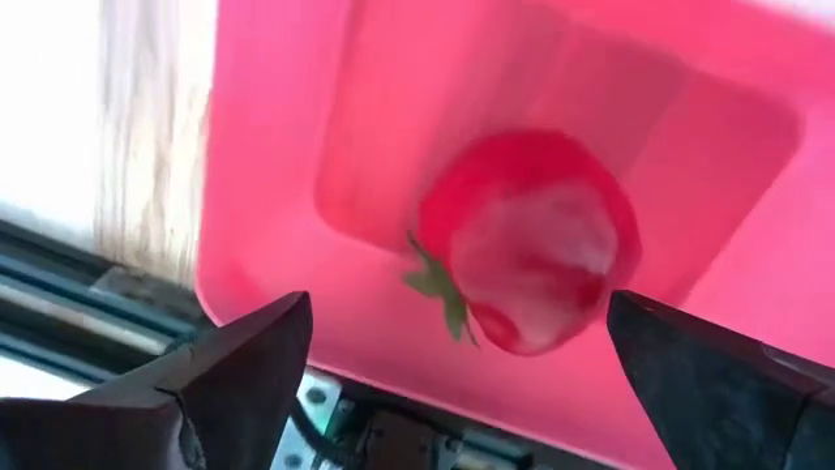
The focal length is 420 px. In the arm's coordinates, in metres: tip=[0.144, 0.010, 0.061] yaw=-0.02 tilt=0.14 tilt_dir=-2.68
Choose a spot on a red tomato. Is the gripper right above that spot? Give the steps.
Red tomato: at (529, 242)
Where the gripper would land: (464, 268)
Error right in the image ≈ 0.019 m
Error up in the image ≈ 0.009 m
Image right, in the arm's axes = (cos(yaw), sin(yaw)) = (cos(-0.02), sin(-0.02)) = (1.000, -0.020)
Image up, in the arm's axes = (-sin(yaw), cos(yaw)) = (0.020, 1.000)
Move = error right · image right + error up · image up = 0.019 · (1.000, -0.020) + 0.009 · (0.020, 1.000) = (0.019, 0.009) m
Target = tip + move = (0.144, 0.010) + (0.019, 0.009) = (0.163, 0.019) m
Length of the move = √(0.019² + 0.009²) = 0.021 m
Lined up (within 0.02 m)? 0.021 ≥ 0.02, so no
